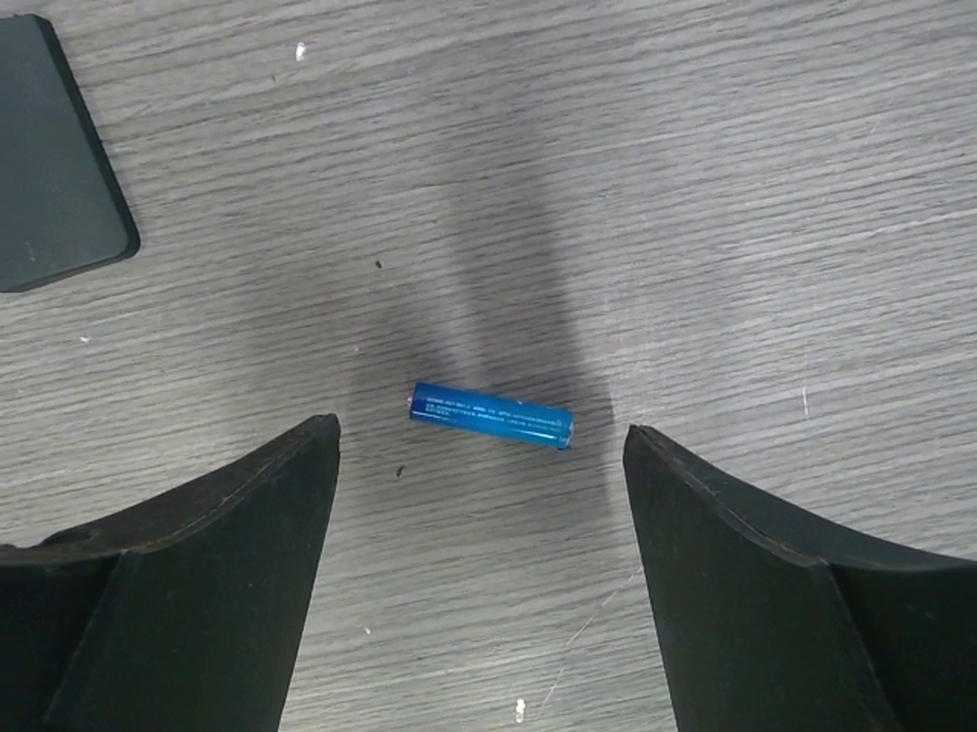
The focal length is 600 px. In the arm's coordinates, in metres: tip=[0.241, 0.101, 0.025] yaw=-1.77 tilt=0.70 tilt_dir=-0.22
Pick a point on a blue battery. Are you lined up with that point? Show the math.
Blue battery: at (490, 415)
Spot straight below the gripper: (479, 433)
Offset right in the picture ≈ 0.003 m
Offset up in the picture ≈ 0.005 m
Picture right, in the arm's axes = (cos(yaw), sin(yaw)) = (cos(-1.77), sin(-1.77)) = (-0.198, -0.980)
Picture up, in the arm's axes = (-sin(yaw), cos(yaw)) = (0.980, -0.198)
Move = offset right · picture right + offset up · picture up = 0.003 · (-0.198, -0.980) + 0.005 · (0.980, -0.198) = (0.004, -0.004) m
New position = tip + move = (0.241, 0.101) + (0.004, -0.004) = (0.245, 0.097) m
Length of the move = √(0.004² + (-0.004)²) = 0.006 m
Lined up (within 0.02 m)? 0.006 < 0.02, so yes
